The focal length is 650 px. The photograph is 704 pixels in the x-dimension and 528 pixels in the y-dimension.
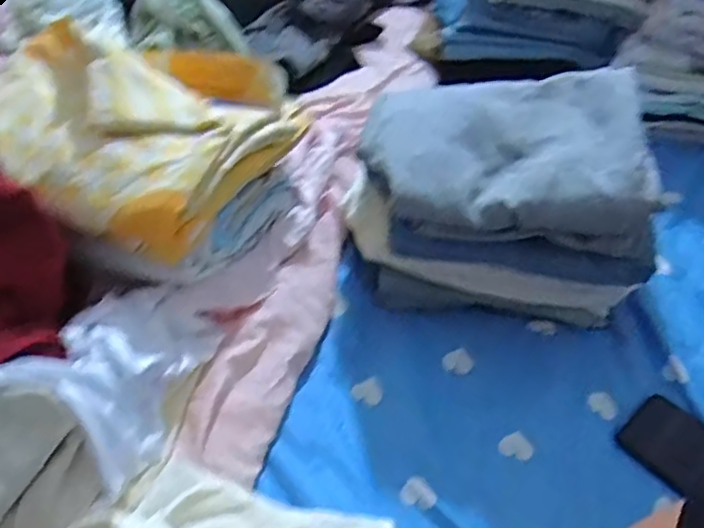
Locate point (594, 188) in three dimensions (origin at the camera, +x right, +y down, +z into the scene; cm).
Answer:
(21.4, -6.6, 56.8)

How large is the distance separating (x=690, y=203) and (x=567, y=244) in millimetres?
368

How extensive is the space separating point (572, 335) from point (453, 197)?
232 millimetres

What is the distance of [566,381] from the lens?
2.186 ft

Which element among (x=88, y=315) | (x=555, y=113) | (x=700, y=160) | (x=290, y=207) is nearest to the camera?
(x=88, y=315)

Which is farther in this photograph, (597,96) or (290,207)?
(290,207)

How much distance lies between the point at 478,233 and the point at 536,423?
0.631ft

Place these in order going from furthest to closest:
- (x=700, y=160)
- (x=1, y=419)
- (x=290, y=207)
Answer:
(x=700, y=160)
(x=290, y=207)
(x=1, y=419)

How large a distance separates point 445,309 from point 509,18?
0.519 metres

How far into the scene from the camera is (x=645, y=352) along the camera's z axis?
687 millimetres

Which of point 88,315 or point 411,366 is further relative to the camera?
point 411,366

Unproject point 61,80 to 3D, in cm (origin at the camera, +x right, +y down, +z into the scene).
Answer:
(-29.3, -18.5, 66.3)

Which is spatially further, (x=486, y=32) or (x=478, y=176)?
(x=486, y=32)

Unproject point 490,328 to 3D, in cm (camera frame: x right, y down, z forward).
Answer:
(15.2, 7.1, 70.8)

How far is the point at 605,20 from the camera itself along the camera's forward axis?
3.051ft

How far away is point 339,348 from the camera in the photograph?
655 mm

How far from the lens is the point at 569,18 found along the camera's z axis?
951mm

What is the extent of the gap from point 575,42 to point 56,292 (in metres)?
0.800

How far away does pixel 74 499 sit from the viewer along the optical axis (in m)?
0.466

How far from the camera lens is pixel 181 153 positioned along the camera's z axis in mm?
570

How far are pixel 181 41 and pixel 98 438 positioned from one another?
742 millimetres

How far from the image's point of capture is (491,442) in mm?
602

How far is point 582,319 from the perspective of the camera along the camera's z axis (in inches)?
27.99
